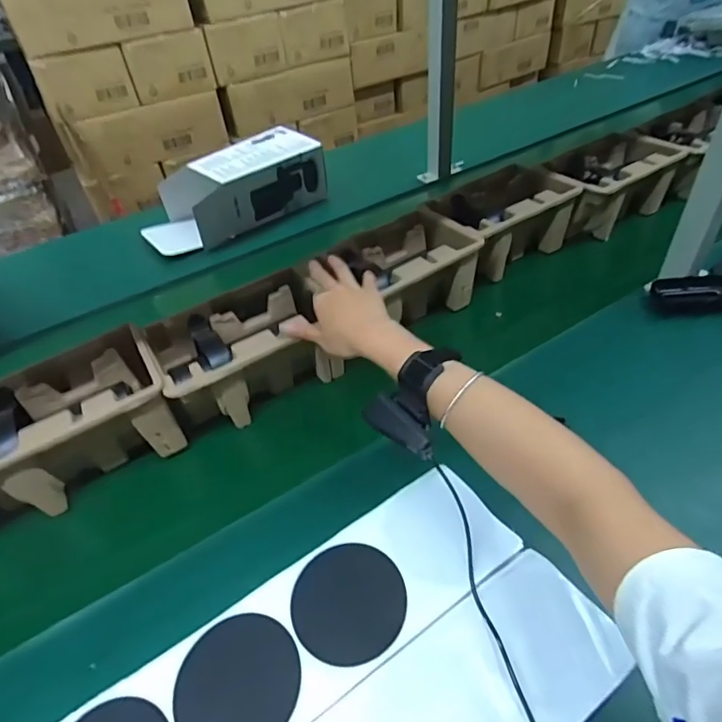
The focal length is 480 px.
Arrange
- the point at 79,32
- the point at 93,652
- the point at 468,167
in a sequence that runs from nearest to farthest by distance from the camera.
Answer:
1. the point at 93,652
2. the point at 468,167
3. the point at 79,32

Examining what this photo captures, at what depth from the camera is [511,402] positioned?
1.249 ft

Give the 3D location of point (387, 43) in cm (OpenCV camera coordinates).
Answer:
(11.3, -137.3, 207.6)

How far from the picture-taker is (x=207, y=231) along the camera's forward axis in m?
0.894

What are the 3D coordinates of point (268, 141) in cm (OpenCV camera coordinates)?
(-19.1, -45.1, 98.8)

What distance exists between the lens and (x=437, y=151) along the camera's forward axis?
1012 mm

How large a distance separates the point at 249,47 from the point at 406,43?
31.88 inches

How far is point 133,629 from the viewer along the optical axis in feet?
1.434

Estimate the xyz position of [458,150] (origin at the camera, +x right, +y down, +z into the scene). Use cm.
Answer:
(23.7, -51.0, 116.4)

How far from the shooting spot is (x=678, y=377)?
2.191ft

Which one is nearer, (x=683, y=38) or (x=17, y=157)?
(x=17, y=157)

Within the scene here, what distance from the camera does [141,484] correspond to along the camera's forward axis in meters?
0.566

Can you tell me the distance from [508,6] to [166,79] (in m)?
1.763

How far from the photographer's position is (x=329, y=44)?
1721mm

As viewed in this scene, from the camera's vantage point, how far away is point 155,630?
1.469 feet

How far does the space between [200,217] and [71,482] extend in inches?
20.07

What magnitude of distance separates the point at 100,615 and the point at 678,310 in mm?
788

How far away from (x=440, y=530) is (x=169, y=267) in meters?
0.749

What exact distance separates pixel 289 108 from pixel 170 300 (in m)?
1.179

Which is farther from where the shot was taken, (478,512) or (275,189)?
(275,189)

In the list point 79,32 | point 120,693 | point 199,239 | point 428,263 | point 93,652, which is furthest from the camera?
point 79,32

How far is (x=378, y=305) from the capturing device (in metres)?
0.519
